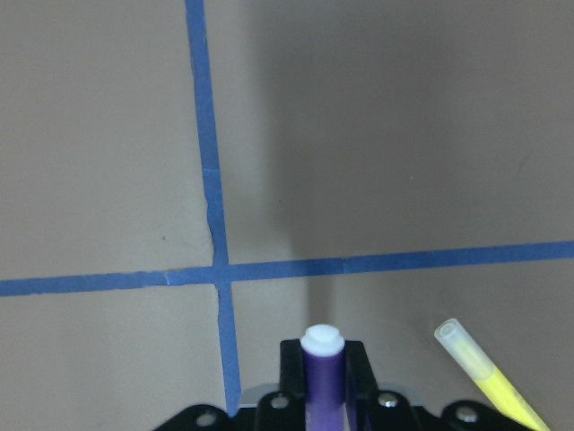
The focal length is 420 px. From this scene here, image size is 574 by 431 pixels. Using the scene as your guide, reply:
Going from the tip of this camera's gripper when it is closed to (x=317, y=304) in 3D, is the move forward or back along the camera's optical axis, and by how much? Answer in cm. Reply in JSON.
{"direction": "forward", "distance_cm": 8.2}

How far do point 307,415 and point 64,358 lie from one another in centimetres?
20.1

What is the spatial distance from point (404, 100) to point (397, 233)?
7.3cm

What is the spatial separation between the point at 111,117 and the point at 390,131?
15.2 cm

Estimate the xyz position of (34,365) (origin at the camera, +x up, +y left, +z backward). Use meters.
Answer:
(-0.089, 0.154, -0.249)

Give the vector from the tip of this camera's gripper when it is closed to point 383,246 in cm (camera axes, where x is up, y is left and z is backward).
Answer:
(4.1, -4.1, -7.6)

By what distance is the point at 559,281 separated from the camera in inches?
9.42

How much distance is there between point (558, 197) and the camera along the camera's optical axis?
0.23 m

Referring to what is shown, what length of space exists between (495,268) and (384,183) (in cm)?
8.2

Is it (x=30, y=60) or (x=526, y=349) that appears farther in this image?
(x=526, y=349)

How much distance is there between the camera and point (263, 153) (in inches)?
9.02

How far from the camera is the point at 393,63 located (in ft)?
0.72

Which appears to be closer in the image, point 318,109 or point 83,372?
point 318,109

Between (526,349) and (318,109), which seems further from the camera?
(526,349)

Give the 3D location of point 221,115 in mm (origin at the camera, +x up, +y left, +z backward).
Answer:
(55, 37, -226)

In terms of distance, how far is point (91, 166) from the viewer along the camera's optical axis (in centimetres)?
23.1

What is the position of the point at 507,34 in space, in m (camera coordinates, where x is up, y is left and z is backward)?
(0.096, -0.114, -0.218)

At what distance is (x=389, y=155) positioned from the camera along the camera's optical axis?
0.23 m

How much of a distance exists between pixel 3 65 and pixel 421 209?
241 millimetres

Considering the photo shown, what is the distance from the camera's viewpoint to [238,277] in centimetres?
24.0

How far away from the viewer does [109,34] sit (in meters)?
0.22

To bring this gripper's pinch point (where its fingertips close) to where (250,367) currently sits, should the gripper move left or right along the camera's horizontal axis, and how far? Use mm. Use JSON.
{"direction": "left", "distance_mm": 36}

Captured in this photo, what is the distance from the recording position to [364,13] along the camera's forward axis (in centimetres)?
21.7

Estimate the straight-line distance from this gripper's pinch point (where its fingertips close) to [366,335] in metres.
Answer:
0.09

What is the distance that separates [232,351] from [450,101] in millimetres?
187
